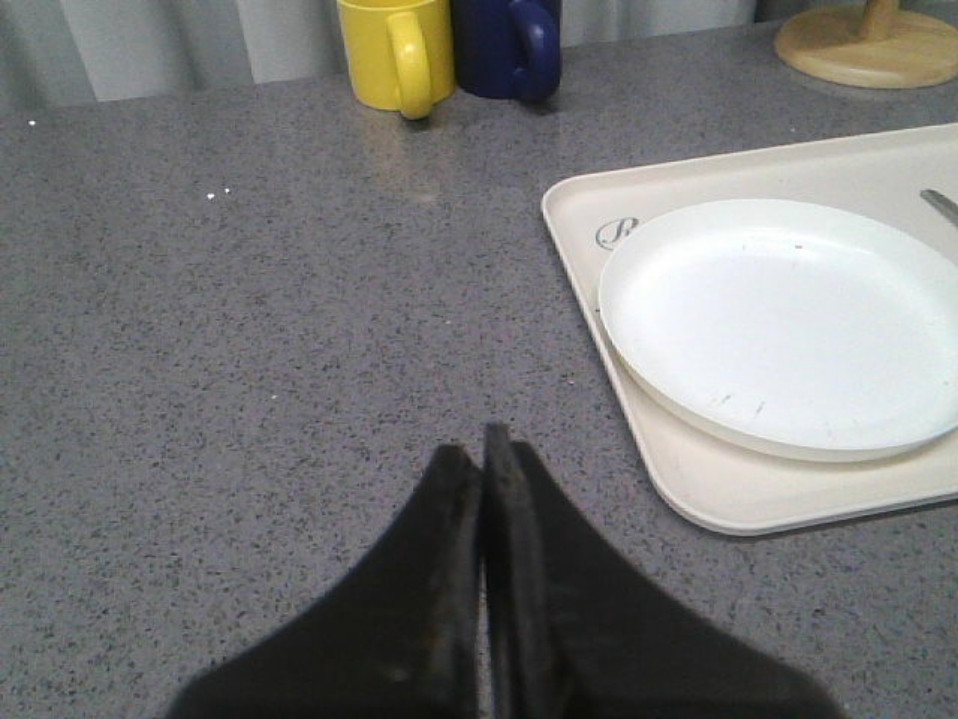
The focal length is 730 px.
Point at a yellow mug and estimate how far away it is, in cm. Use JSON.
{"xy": [397, 41], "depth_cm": 52.9}
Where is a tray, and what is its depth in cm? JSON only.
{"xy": [726, 487], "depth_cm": 31.1}
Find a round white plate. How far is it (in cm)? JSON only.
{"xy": [789, 325], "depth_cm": 37.8}
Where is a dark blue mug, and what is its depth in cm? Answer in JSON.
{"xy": [506, 53], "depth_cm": 56.7}
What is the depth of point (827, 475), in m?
0.31
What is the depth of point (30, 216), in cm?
50.6
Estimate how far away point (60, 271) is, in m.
0.46
